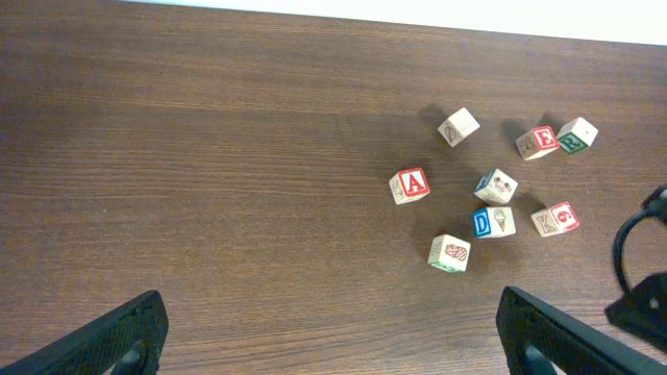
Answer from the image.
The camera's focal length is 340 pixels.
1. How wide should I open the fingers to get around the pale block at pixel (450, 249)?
around 40 millimeters
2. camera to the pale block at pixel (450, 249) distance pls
around 354 millimeters
